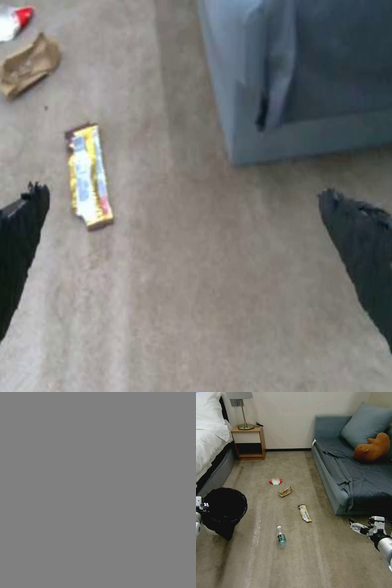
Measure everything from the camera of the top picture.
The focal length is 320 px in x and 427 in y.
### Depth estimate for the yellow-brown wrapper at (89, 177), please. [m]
0.653 metres

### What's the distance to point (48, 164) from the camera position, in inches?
27.0 inches

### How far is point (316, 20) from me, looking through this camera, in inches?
16.0 inches

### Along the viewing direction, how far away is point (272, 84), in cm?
42.5 centimetres

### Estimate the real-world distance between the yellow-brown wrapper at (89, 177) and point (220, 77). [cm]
30.4 centimetres

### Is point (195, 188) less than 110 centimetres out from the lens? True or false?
True

